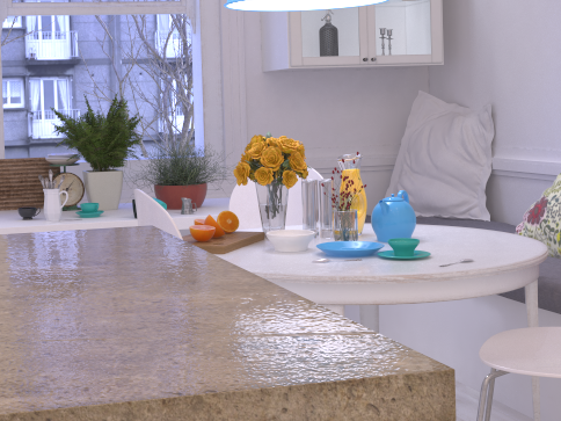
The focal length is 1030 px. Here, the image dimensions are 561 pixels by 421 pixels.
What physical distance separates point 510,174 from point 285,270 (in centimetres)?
245

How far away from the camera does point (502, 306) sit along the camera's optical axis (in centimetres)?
371

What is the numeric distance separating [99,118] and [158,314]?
351 cm

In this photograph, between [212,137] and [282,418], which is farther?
[212,137]

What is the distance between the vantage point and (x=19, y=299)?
1256mm

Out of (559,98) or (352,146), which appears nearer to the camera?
(559,98)

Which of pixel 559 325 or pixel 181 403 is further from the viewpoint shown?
pixel 559 325

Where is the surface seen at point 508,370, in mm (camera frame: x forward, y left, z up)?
(2468, -515, -362)

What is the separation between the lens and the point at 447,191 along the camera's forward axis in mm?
5139

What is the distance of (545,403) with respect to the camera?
11.5ft

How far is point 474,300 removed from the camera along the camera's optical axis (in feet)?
12.7

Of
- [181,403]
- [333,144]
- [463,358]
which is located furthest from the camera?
[333,144]

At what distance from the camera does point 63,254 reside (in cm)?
164

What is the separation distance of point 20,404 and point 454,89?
188 inches

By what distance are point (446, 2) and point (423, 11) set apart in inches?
11.7

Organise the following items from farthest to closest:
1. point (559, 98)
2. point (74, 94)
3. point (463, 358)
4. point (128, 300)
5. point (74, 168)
point (74, 94) > point (74, 168) > point (559, 98) > point (463, 358) > point (128, 300)

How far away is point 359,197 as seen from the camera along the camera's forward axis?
3.43 meters

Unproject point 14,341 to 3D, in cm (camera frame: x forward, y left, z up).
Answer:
(103, 27, -13)

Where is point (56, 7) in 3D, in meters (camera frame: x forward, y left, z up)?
(5.05, 1.13, 1.02)

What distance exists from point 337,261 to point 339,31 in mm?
2339

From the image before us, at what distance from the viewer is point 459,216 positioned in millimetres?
5120

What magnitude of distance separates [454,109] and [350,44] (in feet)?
2.24

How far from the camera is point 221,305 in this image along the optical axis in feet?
3.96
